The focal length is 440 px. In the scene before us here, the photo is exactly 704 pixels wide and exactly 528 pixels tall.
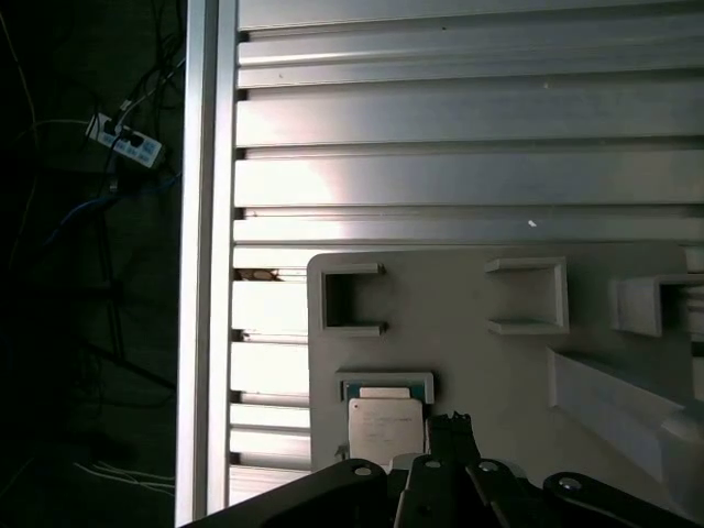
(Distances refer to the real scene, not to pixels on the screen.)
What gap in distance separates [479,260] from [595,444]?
0.402ft

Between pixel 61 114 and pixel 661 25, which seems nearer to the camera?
pixel 661 25

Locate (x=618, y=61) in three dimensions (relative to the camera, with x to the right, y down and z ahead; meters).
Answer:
(0.157, -0.123, 0.251)

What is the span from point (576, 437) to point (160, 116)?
124.8cm

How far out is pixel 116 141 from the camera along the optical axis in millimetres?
1188

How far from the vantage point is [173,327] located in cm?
114.9

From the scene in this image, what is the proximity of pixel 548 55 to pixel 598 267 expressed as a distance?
130mm

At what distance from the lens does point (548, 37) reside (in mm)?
258

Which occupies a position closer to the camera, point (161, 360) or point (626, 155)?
point (626, 155)

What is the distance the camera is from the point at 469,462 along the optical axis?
0.378ft

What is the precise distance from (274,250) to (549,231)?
0.553ft

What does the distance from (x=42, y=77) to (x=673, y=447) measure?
1614 mm

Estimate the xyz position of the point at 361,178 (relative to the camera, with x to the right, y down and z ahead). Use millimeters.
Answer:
(7, -59, 273)

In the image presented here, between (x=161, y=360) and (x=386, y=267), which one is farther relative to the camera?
(x=161, y=360)

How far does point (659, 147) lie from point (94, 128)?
1.355 m

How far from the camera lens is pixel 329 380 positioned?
26.6 cm

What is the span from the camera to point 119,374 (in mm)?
1172

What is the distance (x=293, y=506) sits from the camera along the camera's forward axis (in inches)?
3.62

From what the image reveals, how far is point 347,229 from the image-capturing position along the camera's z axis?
0.901 feet

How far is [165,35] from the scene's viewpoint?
118.5 centimetres

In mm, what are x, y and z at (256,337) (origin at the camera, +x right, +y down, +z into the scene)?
(-61, 42, 284)
